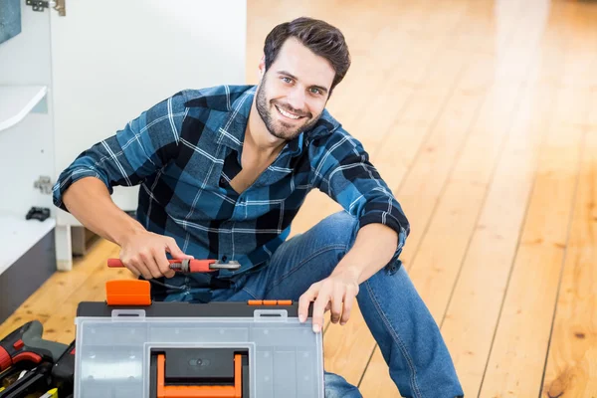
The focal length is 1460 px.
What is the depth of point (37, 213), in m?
3.589
